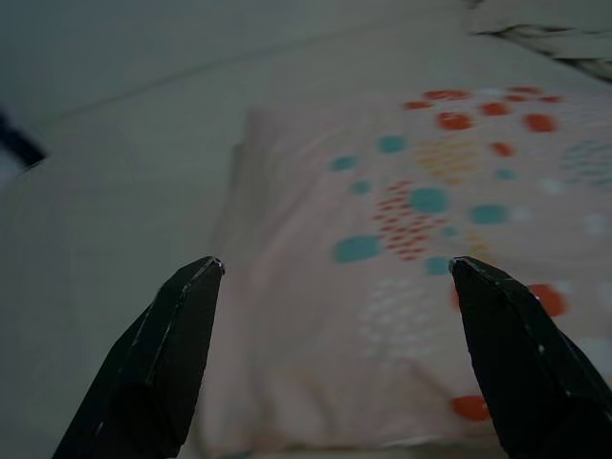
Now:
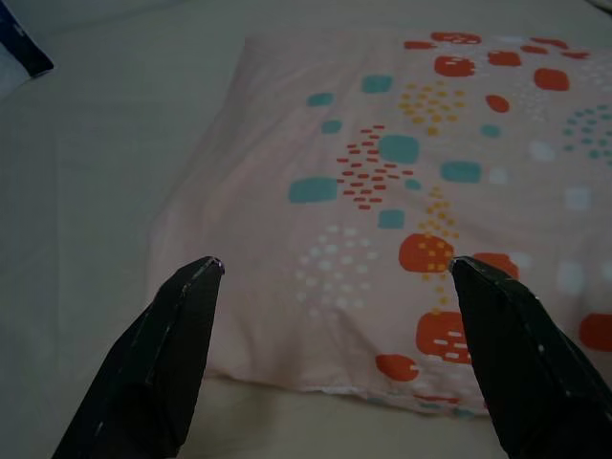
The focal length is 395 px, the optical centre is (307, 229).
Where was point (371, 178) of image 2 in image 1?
[409, 230]
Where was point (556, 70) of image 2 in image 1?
[540, 114]
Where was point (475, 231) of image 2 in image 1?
[515, 267]
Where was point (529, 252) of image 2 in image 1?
[567, 279]
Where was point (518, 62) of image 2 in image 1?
[507, 111]
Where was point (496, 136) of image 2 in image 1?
[509, 178]
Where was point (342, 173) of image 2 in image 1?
[381, 229]
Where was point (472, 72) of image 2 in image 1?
[471, 124]
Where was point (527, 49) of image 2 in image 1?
[510, 98]
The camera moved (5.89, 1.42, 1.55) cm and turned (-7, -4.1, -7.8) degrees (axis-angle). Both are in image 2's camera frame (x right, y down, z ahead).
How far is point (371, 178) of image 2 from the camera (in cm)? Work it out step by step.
Same point in image 1: (409, 230)
Lens distortion: small
Without the rotation = (409, 230) rotated by (7, 4.1, 7.8) degrees = (443, 197)
Parallax in x = 443 - 371 = 72 px
Pixels from centre = 443 - 307 = 136 px
Depth = (focal length × move right - pixels from centre × move ahead) / parallax = (395 × 5.89 - 136 × 1.55) / 72 = (2326.55 - 210.8) / 72 = 2115.75 / 72 = 29.4 cm
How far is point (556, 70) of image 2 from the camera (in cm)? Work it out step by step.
Same point in image 1: (540, 114)
Lens distortion: small
Without the rotation = (540, 114) rotated by (7, 4.1, 7.8) degrees = (609, 91)
Parallax in x = 609 - 556 = 53 px
Pixels from centre = 609 - 307 = 302 px
Depth = (focal length × move right - pixels from centre × move ahead) / parallax = (395 × 5.89 - 302 × 1.55) / 53 = (2326.55 - 468.1) / 53 = 1858.45 / 53 = 35.1 cm
